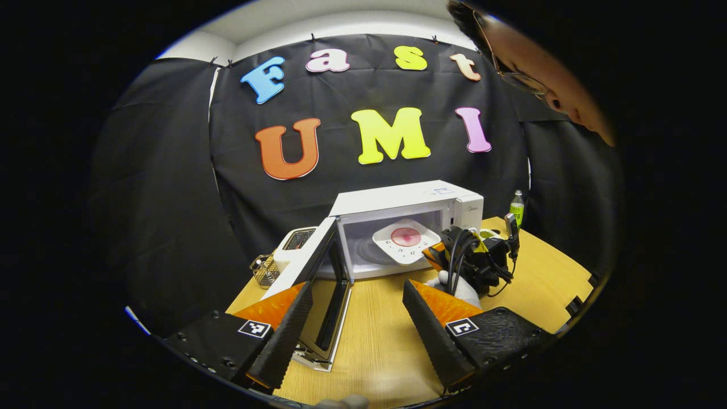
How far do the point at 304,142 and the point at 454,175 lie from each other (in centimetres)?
71.6

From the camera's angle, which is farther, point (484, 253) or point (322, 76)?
point (322, 76)

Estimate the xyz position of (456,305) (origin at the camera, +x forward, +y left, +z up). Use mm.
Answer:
(91, -61, -73)

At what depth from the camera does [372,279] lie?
48.9cm

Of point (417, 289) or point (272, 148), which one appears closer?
point (417, 289)

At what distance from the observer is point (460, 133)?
74.5 cm

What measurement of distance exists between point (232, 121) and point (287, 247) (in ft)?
2.43

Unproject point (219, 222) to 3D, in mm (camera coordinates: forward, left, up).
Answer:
(638, 656, -82)

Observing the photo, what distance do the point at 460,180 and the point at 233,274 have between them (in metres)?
1.24

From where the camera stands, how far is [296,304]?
100 millimetres

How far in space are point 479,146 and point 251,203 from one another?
3.807ft

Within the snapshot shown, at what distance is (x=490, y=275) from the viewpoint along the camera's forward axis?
219 millimetres

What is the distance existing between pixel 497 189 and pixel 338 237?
2.933 feet

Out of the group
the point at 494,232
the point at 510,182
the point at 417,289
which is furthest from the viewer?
the point at 510,182

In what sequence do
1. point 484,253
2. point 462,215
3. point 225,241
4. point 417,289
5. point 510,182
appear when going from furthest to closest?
point 510,182, point 225,241, point 462,215, point 484,253, point 417,289

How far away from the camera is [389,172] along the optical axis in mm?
798

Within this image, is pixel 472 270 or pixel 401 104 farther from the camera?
pixel 401 104

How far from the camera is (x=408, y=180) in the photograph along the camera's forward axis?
0.81 m

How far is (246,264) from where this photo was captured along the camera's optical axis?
75.0cm

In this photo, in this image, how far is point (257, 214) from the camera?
739 mm

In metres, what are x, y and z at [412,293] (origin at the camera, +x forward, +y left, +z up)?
(0.122, -0.038, -0.076)

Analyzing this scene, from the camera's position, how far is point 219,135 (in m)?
0.59

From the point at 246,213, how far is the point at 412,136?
0.88 metres
